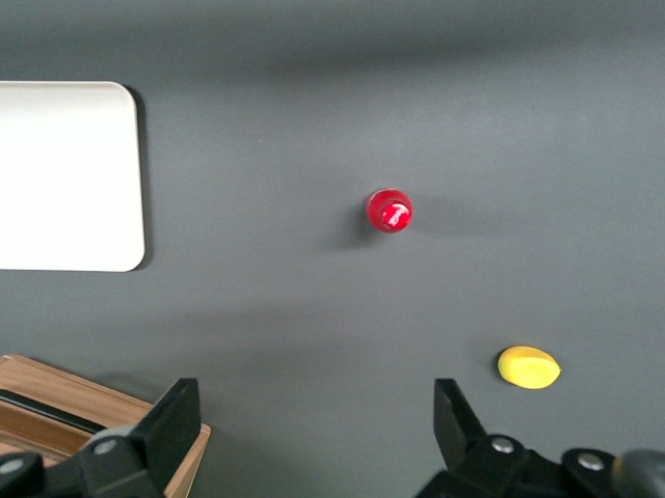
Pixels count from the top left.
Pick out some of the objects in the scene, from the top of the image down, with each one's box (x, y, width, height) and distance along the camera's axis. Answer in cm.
1. white tray: [0, 82, 144, 190]; 58.1 cm
2. red bottle: [366, 189, 47, 44]; 40.0 cm
3. yellow lemon: [498, 345, 63, 44]; 56.8 cm
4. wooden box: [0, 354, 210, 144]; 49.4 cm

